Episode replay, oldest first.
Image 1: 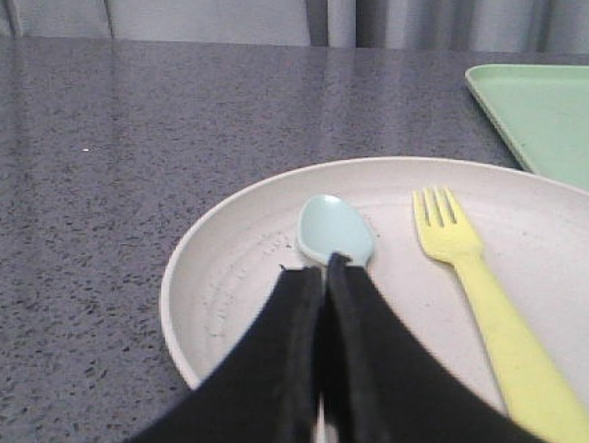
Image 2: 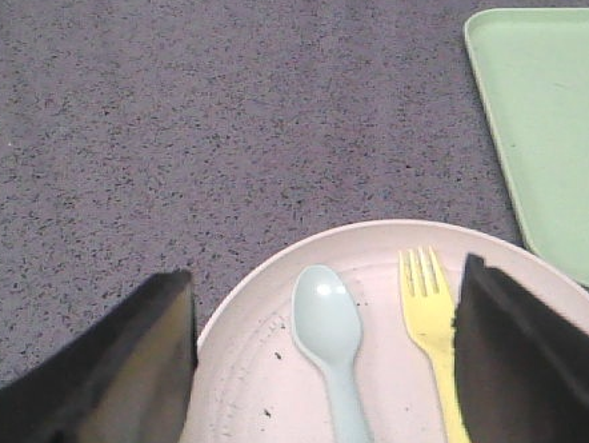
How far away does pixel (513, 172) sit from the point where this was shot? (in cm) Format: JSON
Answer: {"result_cm": 39}
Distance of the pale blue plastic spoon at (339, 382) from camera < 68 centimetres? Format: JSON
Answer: {"result": true}
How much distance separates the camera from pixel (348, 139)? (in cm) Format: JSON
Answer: {"result_cm": 42}
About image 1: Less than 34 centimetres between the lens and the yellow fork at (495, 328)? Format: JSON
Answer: {"result": true}
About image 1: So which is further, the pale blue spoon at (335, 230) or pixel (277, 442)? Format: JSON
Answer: {"result": "pale blue spoon at (335, 230)"}
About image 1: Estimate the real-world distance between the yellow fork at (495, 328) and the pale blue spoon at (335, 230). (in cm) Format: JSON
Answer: {"result_cm": 8}
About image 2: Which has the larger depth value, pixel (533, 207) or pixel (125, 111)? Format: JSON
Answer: {"result": "pixel (125, 111)"}
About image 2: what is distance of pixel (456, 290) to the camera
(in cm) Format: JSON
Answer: {"result_cm": 33}
